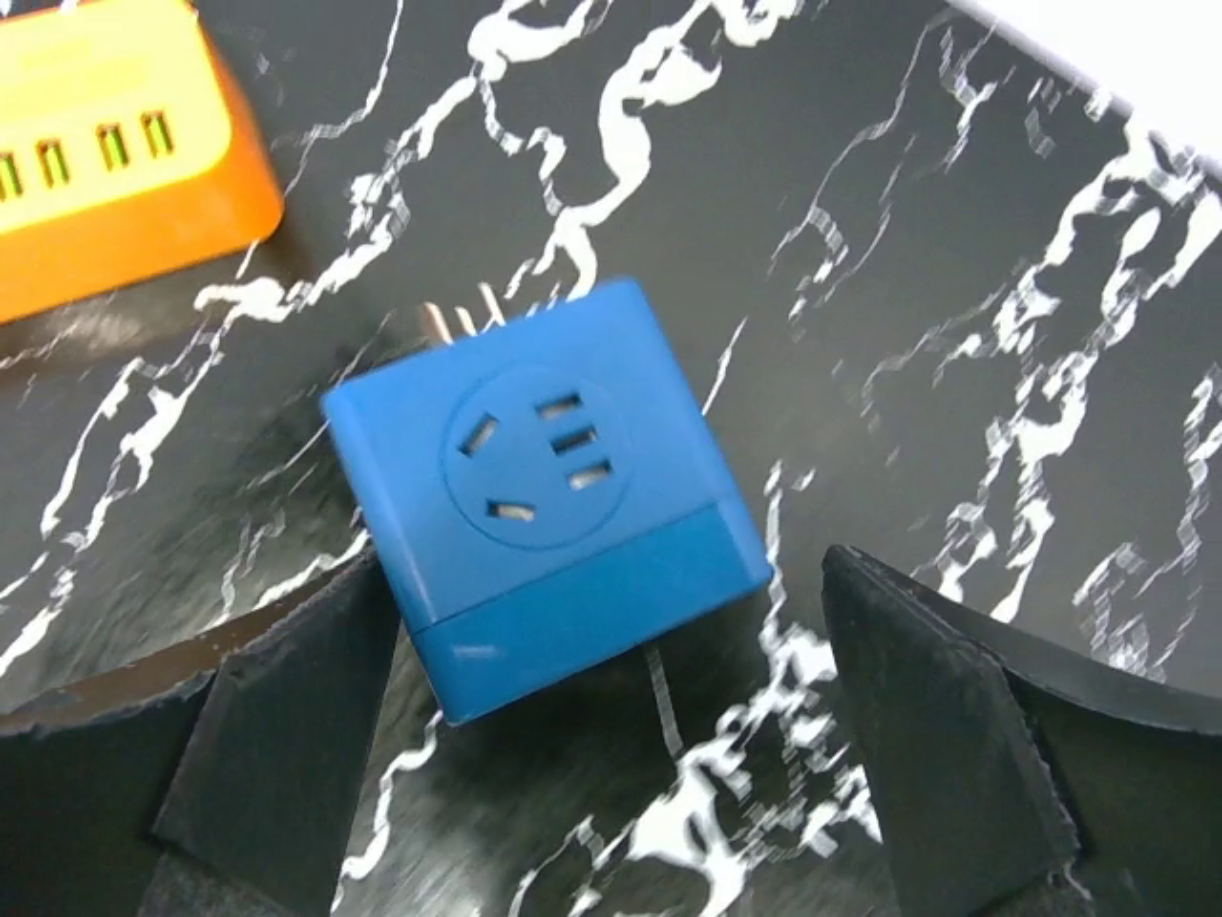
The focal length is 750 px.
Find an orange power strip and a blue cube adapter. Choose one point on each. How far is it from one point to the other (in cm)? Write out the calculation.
Orange power strip: at (138, 176), depth ≈ 15.8 cm
Blue cube adapter: at (548, 497), depth ≈ 12.2 cm
Difference in the image plane ≈ 11.3 cm
Depth difference = 15.8 − 12.2 = 3.6 cm
Distance = √(difference in the image plane² + depth difference²) = √(11.3² + 3.6²) = 11.9 cm
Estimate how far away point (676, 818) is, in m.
0.169
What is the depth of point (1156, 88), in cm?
21.6
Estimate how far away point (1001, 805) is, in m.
0.080
